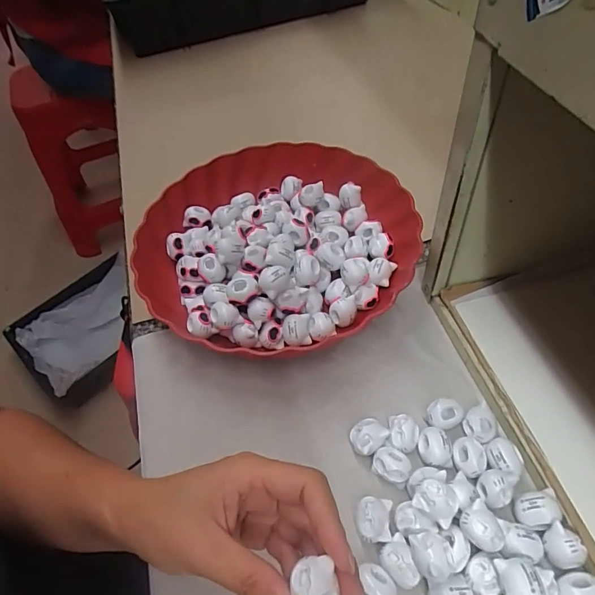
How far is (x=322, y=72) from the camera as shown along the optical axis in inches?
30.51

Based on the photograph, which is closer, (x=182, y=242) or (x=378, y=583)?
(x=378, y=583)

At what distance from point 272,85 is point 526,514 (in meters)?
0.658

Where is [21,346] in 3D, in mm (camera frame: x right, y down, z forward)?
(-720, 129, 1154)

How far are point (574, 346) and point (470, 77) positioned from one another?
0.465 metres

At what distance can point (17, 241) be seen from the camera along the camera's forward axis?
4.282ft

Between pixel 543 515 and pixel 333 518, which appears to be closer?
pixel 333 518

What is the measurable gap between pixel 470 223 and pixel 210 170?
0.256 meters

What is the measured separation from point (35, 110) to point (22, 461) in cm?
129.2

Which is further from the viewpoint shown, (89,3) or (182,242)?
(89,3)

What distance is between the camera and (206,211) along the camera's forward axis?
0.439m

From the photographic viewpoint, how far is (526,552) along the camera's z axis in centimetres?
25.6

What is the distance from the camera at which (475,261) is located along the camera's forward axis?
344mm

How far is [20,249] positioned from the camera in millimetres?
1308

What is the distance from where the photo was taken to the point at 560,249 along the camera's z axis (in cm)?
34.1

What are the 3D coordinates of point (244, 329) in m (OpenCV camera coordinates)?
(-0.042, 0.025, 0.351)

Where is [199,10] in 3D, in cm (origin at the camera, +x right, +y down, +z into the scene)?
(-12.9, -37.9, 58.3)

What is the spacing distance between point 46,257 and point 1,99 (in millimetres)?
437

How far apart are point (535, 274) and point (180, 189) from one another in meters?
0.331

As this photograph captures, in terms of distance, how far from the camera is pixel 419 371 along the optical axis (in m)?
0.347

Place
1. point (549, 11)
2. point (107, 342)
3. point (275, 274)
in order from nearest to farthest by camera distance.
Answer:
point (549, 11)
point (275, 274)
point (107, 342)

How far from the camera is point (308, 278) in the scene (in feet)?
1.190

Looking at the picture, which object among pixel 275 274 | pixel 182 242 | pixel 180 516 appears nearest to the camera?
pixel 180 516
